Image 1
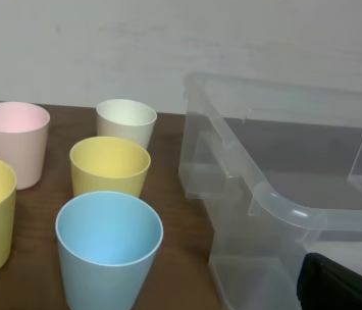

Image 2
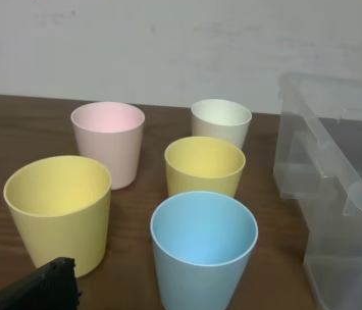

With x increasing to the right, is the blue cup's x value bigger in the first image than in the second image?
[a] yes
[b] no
[b]
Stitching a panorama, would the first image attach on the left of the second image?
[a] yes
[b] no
[b]
